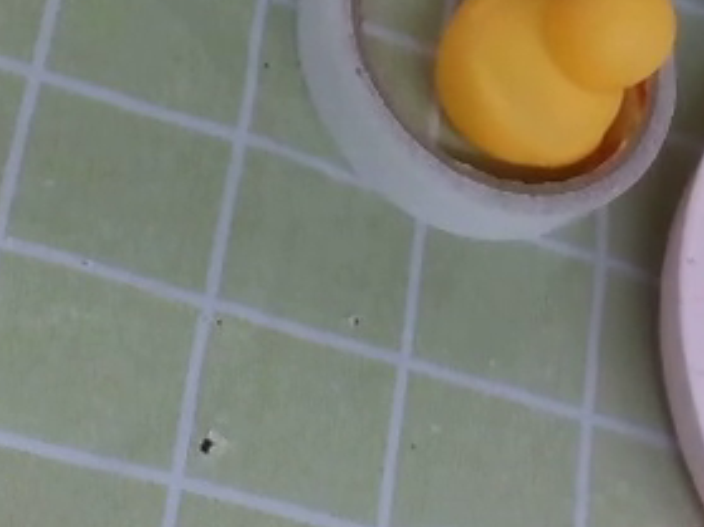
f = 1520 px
Prompt: what is distance of pixel [16, 324] to the camera
Response: 28.1 cm

Prompt: I need to know: is pixel [49, 482] over 20 cm from the camera? Answer yes or no.
Response: Yes

Prompt: is pixel [591, 102] behind pixel [213, 487] depth-wise
Answer yes or no.
Response: Yes

